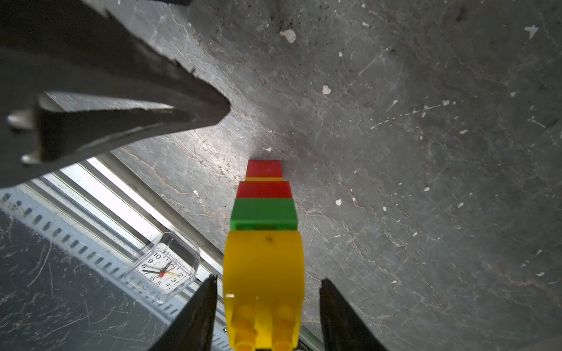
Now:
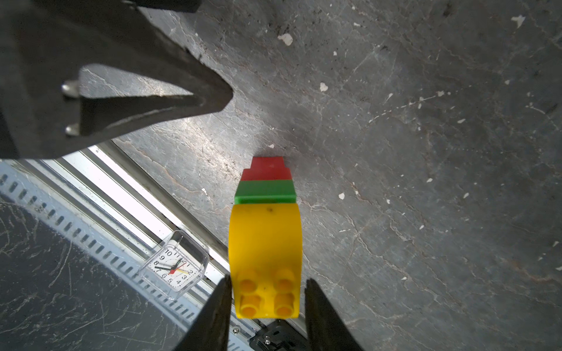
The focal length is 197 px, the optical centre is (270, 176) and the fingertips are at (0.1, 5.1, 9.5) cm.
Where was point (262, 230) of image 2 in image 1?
[260, 262]
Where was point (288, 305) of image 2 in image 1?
[286, 341]
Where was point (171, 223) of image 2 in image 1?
[160, 225]
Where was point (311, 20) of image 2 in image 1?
[316, 17]
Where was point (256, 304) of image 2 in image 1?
[252, 340]
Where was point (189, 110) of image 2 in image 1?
[179, 125]
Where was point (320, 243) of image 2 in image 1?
[314, 247]
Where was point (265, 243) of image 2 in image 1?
[264, 277]
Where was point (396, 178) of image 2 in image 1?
[394, 186]
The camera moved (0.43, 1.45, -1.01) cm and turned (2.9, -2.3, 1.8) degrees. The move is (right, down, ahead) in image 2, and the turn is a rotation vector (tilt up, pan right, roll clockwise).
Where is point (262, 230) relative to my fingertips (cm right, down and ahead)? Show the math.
Match in image 1: (260, 262)
Lens distortion: small
With the camera's turn undone = (260, 262) rotated by (-2.9, 2.3, -1.8) degrees = (271, 274)
Disparity in y = 274 - 230 = 44 px
Pixels from centre = 274 - 176 = 98 px
Depth = (focal length · move down - pixels from centre · move ahead) / disparity = (197 · 1.45 - 98 · (-1.01)) / 44 = (285.65 - (-98.98)) / 44 = 384.63 / 44 = 8.7 cm
Right of the camera ≈ -0.4 cm
Down from the camera ≈ 2.2 cm
From the fingertips = (right, down, depth) - fingertips = (-0.4, 2.2, 8.7) - (0.1, 5.1, 9.5) = (-0.5, -2.9, -0.8) cm
Between the fingers? no
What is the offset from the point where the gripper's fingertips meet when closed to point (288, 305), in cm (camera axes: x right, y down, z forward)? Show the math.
Match in image 1: (286, 341)
Lens distortion: small
With the camera's turn undone = (286, 341) rotated by (-2.9, 2.3, -1.8) degrees = (301, 359)
Disparity in y = 359 - 305 = 54 px
Pixels from centre = 359 - 176 = 183 px
Depth = (focal length · move down - pixels from centre · move ahead) / disparity = (197 · 1.45 - 183 · (-1.01)) / 54 = (285.65 - (-184.83)) / 54 = 470.48 / 54 = 8.7 cm
Right of the camera ≈ 0.8 cm
Down from the camera ≈ 5.3 cm
From the fingertips = (right, down, depth) - fingertips = (0.8, 5.3, 8.7) - (0.1, 5.1, 9.5) = (0.7, 0.2, -0.8) cm
Between the fingers? yes
